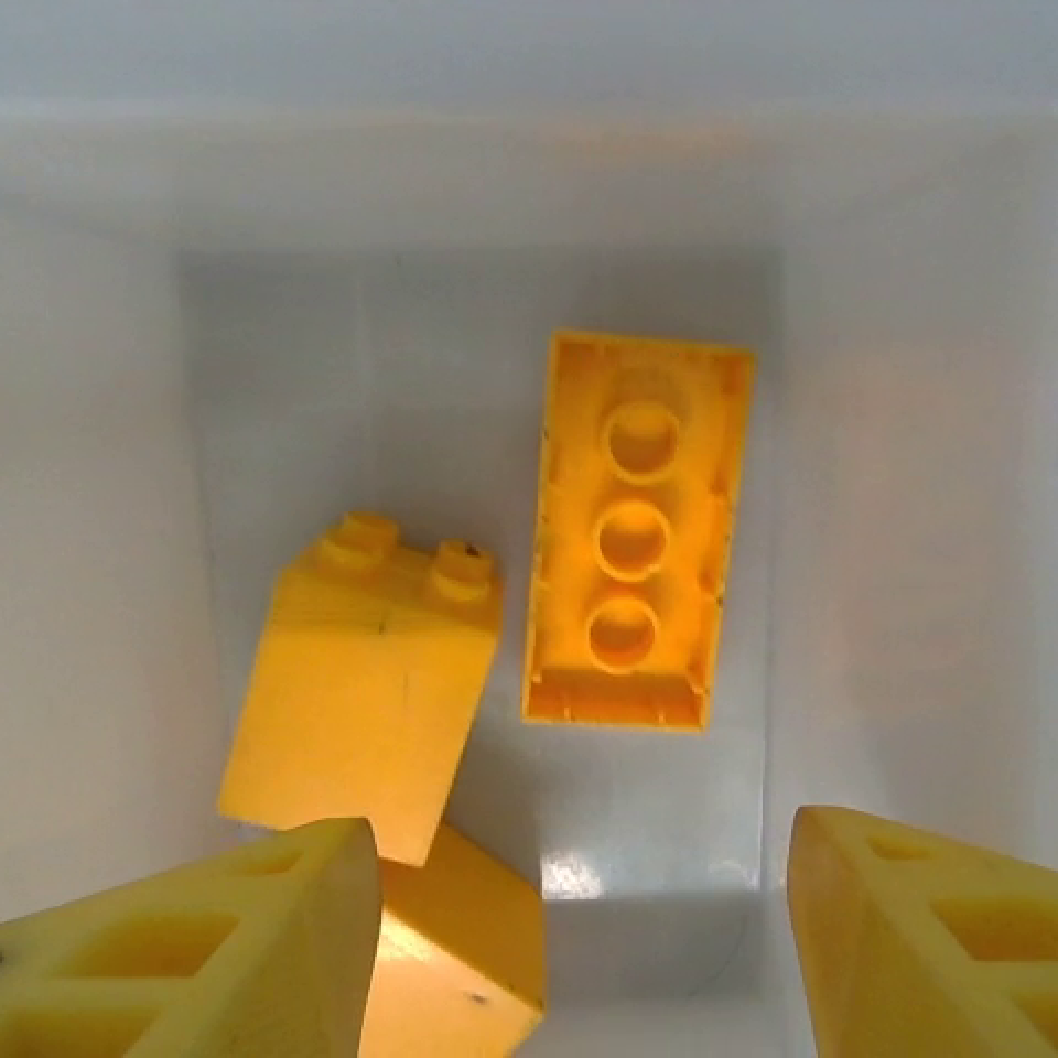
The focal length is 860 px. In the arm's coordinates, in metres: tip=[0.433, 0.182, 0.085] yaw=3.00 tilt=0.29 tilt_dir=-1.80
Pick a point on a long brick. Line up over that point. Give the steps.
Long brick: at (629, 532)
Going straight down, the gripper lands at: (575, 697)
Gap right in the picture ≈ 0.009 m
Gap up in the picture ≈ 0.028 m
Picture right, in the arm's axes = (cos(yaw), sin(yaw)) = (cos(3.00), sin(3.00)) = (-0.990, 0.141)
Picture up, in the arm's axes = (-sin(yaw), cos(yaw)) = (-0.141, -0.990)
Move = gap right × picture right + gap up × picture up = 0.009 × (-0.990, 0.141) + 0.028 × (-0.141, -0.990) = (-0.013, -0.026) m
Goal = tip + move = (0.433, 0.182) + (-0.013, -0.026) = (0.420, 0.156) m
Length of the move = √((-0.013)² + (-0.026)²) = 0.029 m
Lined up already (within 0.02 m)? 0.029 ≥ 0.02, so no
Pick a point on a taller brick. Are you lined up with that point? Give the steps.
Taller brick: at (358, 706)
Going straight down, the gripper lands at: (575, 697)
Gap right in the picture ≈ -0.031 m
Gap up in the picture ≈ 0.007 m
Picture right, in the arm's axes = (cos(yaw), sin(yaw)) = (cos(3.00), sin(3.00)) = (-0.990, 0.141)
Picture up, in the arm's axes = (-sin(yaw), cos(yaw)) = (-0.141, -0.990)
Move = gap right × picture right + gap up × picture up = -0.031 × (-0.990, 0.141) + 0.007 × (-0.141, -0.990) = (0.030, -0.011) m
Goal = tip + move = (0.433, 0.182) + (0.030, -0.011) = (0.463, 0.171) m
Length of the move = √(0.030² + (-0.011)²) = 0.032 m
Lined up (within 0.02 m)? 0.032 ≥ 0.02, so no
